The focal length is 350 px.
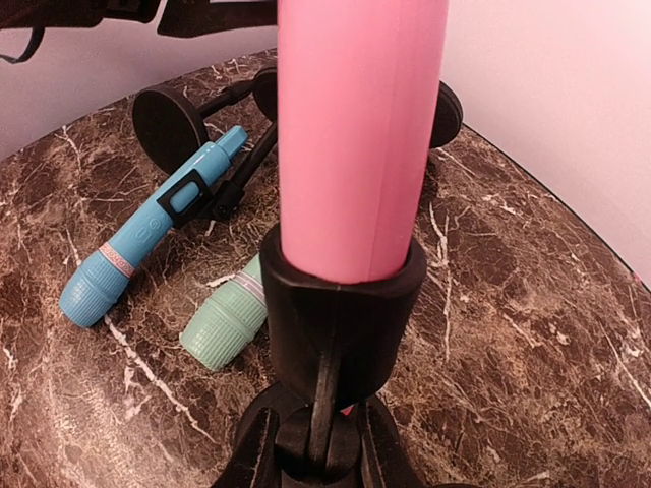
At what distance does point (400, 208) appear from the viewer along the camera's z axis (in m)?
0.069

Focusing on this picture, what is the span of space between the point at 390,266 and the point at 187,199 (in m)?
0.251

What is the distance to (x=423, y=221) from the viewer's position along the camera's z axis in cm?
34.1

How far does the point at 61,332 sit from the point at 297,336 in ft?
0.950

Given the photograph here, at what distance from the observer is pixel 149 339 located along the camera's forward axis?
25.7 centimetres

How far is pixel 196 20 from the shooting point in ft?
0.389

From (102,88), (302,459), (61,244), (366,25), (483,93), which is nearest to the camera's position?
(366,25)

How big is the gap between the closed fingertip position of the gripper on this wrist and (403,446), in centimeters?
16.3

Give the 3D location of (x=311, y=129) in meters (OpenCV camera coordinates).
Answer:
(-0.001, -0.020, 0.060)

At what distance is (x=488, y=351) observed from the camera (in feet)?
0.844

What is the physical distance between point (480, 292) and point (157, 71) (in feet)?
2.006

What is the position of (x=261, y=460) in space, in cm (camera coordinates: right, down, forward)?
(-1.2, 4.9, 6.8)

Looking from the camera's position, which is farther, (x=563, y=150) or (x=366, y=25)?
(x=563, y=150)

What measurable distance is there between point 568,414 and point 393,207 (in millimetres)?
292

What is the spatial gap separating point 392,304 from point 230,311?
6.85 inches

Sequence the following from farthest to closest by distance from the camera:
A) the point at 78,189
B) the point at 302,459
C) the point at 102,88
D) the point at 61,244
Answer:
the point at 102,88 > the point at 78,189 > the point at 61,244 > the point at 302,459

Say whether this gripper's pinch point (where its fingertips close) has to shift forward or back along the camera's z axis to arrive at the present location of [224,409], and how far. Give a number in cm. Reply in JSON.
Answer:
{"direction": "forward", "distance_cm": 13.4}

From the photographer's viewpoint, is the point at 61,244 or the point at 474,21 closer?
the point at 61,244

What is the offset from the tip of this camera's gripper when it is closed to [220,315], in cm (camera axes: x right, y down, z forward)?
(-6.5, -0.4, 13.4)

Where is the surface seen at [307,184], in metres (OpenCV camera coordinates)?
(-0.002, -0.011, 0.066)

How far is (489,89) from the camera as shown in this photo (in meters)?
0.417

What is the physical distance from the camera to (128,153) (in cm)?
40.0

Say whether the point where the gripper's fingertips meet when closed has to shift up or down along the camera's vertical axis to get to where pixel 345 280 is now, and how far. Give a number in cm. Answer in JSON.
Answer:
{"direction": "up", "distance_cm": 4.4}

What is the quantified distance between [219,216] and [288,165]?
26.7 cm

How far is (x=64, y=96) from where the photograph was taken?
0.449 m

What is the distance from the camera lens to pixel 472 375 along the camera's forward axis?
24.6 cm

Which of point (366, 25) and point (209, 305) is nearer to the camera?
point (366, 25)
